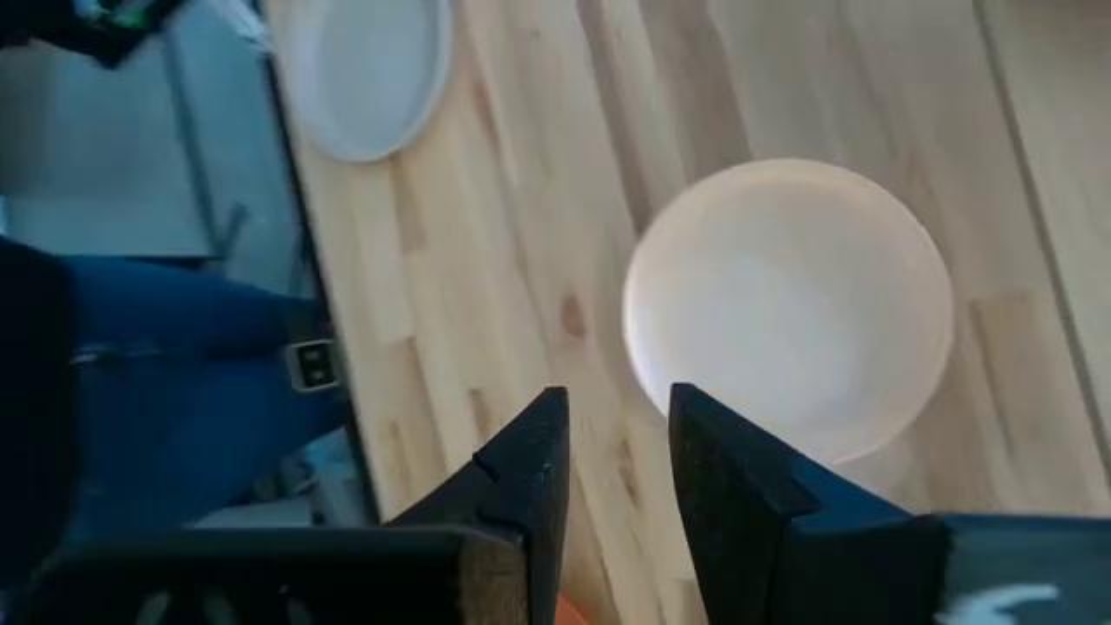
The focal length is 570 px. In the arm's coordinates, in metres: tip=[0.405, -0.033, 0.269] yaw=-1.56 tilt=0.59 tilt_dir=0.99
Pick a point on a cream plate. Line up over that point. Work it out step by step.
Cream plate: pixel (790, 313)
Going straight down, the gripper lands at: (802, 328)
Error right in the image ≈ -0.006 m
Error up in the image ≈ 0.009 m
Image right, in the arm's axes = (cos(yaw), sin(yaw)) = (cos(-1.56), sin(-1.56)) = (0.011, -1.000)
Image up, in the arm's axes = (-sin(yaw), cos(yaw)) = (1.000, 0.011)
Move = error right × image right + error up × image up = -0.006 × (0.011, -1.000) + 0.009 × (1.000, 0.011) = (0.009, 0.006) m
Goal = tip + move = (0.405, -0.033) + (0.009, 0.006) = (0.414, -0.027) m
Length of the move = √(0.009² + 0.006²) = 0.011 m
Lined up before moving (within 0.02 m)? 0.011 < 0.02, so yes
